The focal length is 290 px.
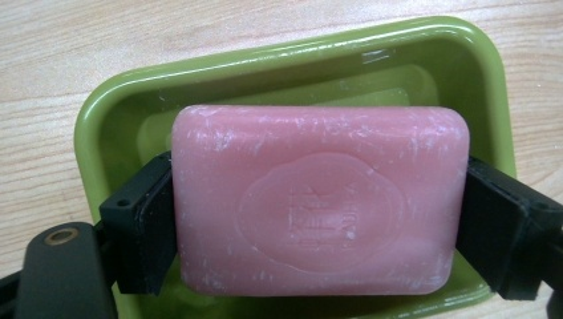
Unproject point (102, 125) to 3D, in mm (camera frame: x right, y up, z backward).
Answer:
(-51, 10, -82)

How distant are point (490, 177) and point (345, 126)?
4.1 centimetres

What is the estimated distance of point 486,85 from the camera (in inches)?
3.41

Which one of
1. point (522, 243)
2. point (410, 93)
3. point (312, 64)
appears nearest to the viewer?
point (522, 243)

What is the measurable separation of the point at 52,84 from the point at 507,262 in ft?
0.526

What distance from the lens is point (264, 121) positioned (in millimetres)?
70

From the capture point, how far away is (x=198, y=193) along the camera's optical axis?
0.238 ft

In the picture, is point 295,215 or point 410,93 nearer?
point 295,215

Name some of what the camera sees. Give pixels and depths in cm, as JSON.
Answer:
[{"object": "pink soap", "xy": [319, 200], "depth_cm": 7.2}, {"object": "green dish", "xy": [100, 120], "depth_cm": 8.1}]

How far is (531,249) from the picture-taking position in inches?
2.50

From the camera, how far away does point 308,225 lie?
7.4cm

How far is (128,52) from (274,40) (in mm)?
59

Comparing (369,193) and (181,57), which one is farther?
(181,57)

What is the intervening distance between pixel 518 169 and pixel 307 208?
0.116 meters

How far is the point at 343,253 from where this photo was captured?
0.248 ft

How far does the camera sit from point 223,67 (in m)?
0.081

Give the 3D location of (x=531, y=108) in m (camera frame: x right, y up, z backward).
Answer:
(0.112, 0.023, -0.128)

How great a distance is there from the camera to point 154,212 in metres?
0.070
